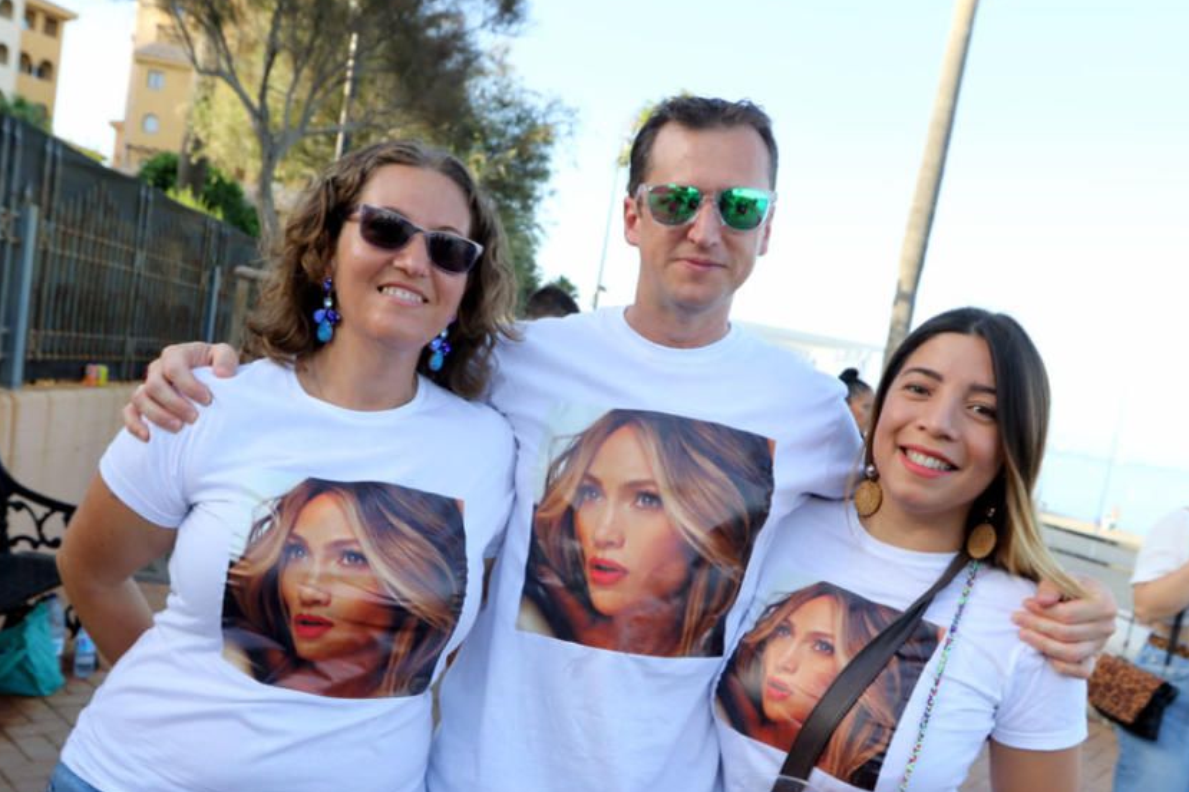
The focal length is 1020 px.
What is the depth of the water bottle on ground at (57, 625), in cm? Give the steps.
Edges: (53, 595), (66, 653)
Actual size ~ 31.2 cm
Size in the image = sqrt((66 - 53)**2 + (653 - 595)**2) = 59 px
Depth = focal length * actual size / size in the image = 1020 * 31.2 / 59 = 539.4 cm
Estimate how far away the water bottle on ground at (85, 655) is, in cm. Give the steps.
Edges: (82, 627), (82, 678)
Actual size ~ 26.0 cm
Size in the image = 678 - 627 = 51 px
Depth = focal length * actual size / size in the image = 1020 * 26.0 / 51 = 520.0 cm
